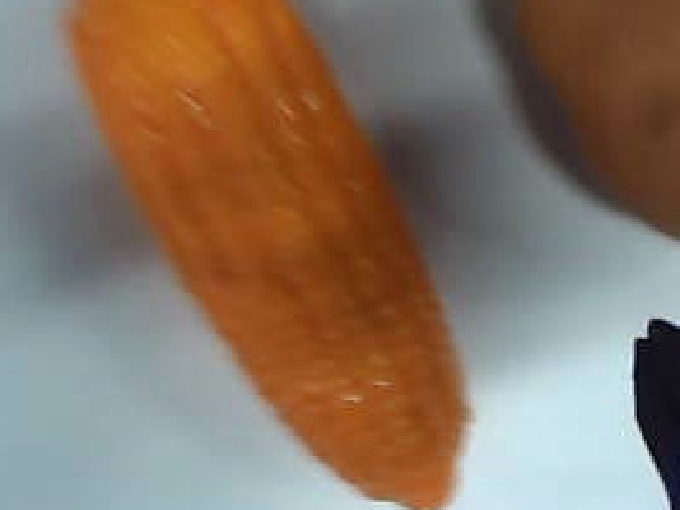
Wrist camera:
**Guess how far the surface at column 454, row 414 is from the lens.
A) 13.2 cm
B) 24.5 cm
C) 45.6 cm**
B)

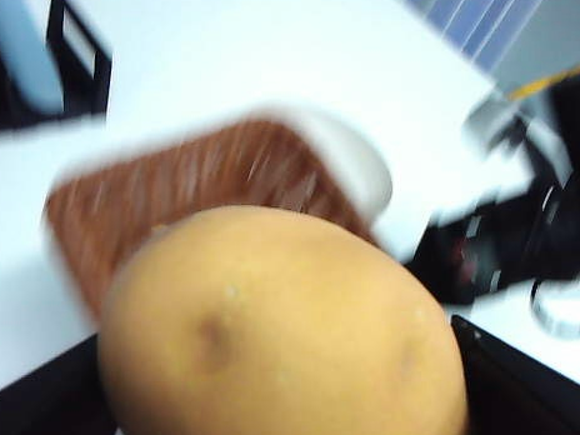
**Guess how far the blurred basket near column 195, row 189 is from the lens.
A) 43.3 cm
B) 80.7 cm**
A)

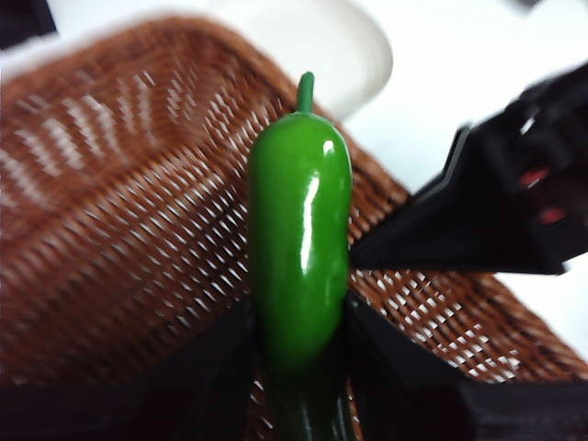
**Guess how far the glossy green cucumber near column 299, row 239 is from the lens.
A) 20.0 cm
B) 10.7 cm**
B)

